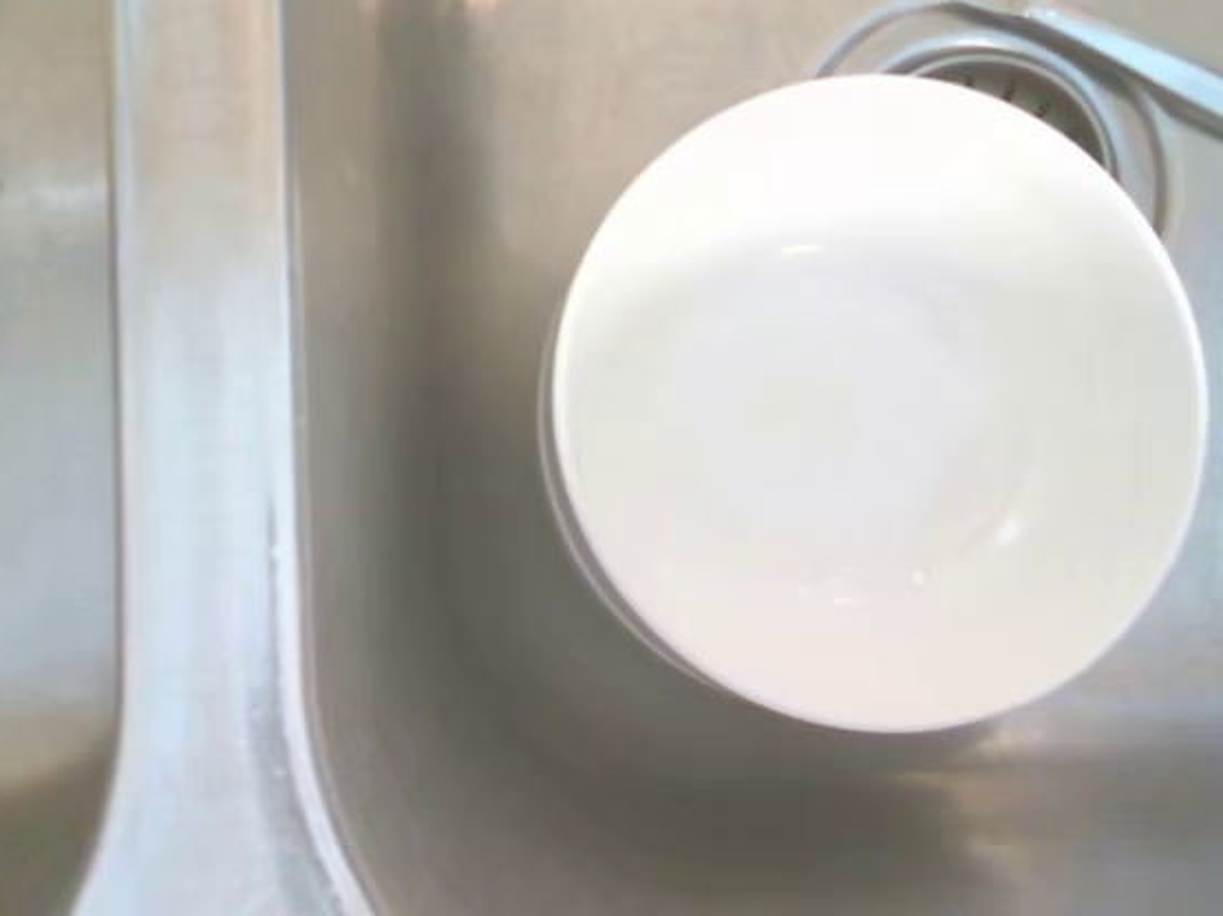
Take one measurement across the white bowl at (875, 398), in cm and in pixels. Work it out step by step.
Physical size ≈ 14.8 cm
Edges: (766, 708), (994, 100)
Size in pixels = sqrt((994 - 766)^2 + (708 - 100)^2) = 649 px
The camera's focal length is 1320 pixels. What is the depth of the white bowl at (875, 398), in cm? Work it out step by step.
Depth = focal length * physical size / size in pixels = 1320 * 14.8 / 649 = 30.1 cm
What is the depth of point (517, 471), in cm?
39.7
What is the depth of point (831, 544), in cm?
32.0
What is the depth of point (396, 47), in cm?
39.2
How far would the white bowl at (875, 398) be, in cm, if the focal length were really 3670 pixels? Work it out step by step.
Depth = focal length * physical size / size in pixels = 3670 * 14.8 / 649 = 83.7 cm
